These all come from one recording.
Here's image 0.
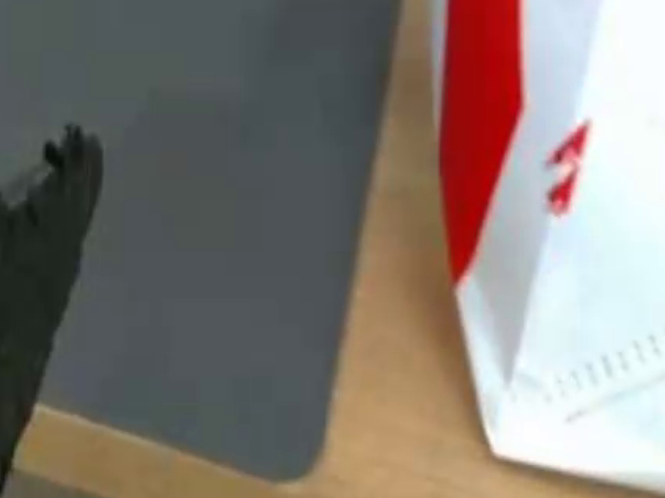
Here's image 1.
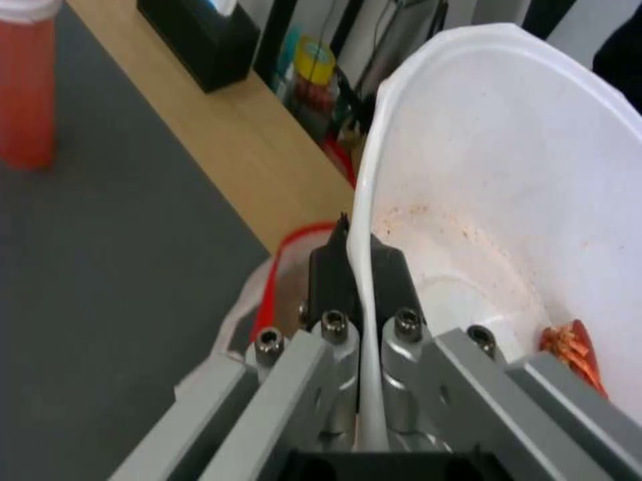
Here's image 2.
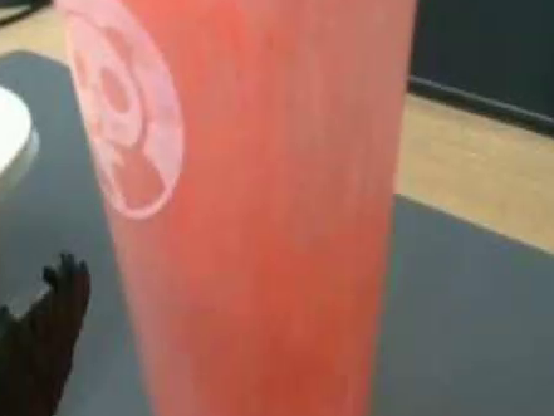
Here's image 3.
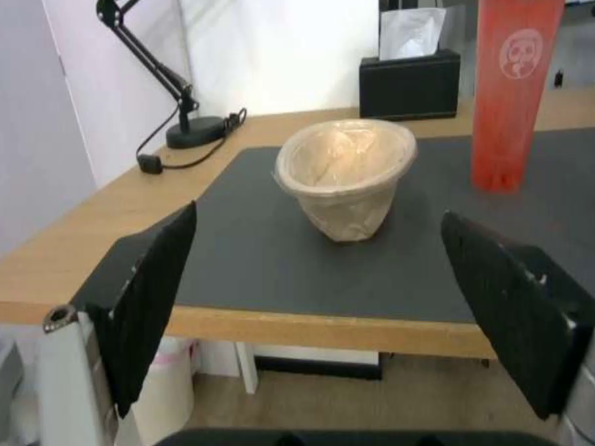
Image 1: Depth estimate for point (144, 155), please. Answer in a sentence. Looking through the camera, point (144, 155) is about 503 mm away.
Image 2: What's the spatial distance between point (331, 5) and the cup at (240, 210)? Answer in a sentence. distance from point (331, 5) to the cup at (240, 210) is roughly 30 mm
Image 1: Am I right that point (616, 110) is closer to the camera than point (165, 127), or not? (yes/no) yes
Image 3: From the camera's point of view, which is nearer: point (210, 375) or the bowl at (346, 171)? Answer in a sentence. Of point (210, 375) and the bowl at (346, 171), nearest the camera position is the bowl at (346, 171).
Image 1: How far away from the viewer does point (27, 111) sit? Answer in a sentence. The camera sees point (27, 111) at a depth of 358 mm.
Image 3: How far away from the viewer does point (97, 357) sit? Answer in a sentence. Point (97, 357) is at a depth of 72 mm.
